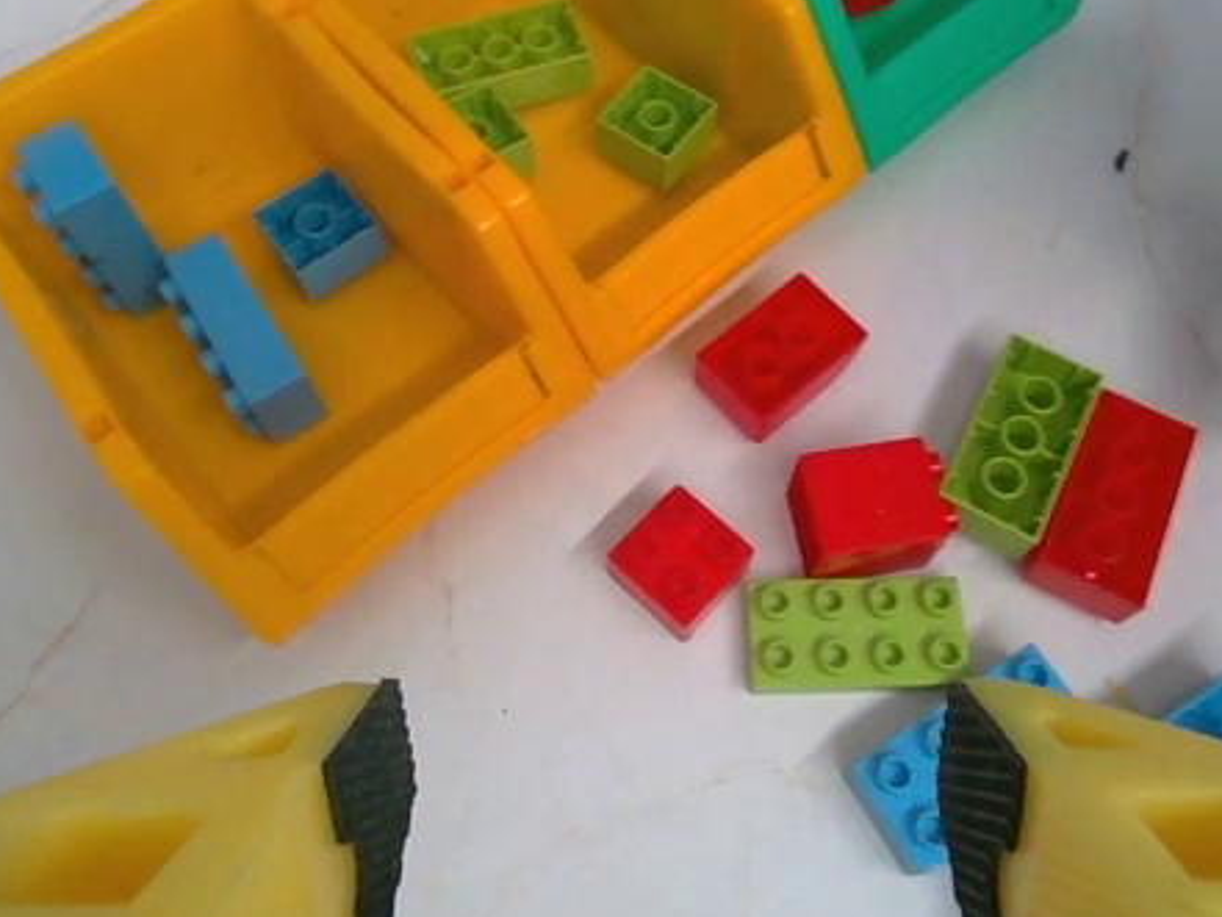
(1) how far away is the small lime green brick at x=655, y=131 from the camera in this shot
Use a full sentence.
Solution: The scene depth at the small lime green brick at x=655, y=131 is 386 mm.
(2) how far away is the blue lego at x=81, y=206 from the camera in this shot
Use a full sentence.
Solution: The scene depth at the blue lego at x=81, y=206 is 321 mm.
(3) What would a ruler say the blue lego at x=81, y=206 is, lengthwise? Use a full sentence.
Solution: A ruler laid along the blue lego at x=81, y=206 would read about 67 mm.
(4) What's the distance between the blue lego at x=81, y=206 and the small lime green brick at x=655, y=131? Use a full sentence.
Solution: The distance from the blue lego at x=81, y=206 to the small lime green brick at x=655, y=131 is 185 mm.
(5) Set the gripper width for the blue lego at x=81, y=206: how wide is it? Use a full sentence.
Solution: From the image, the width of the blue lego at x=81, y=206 is estimated at 23 mm.
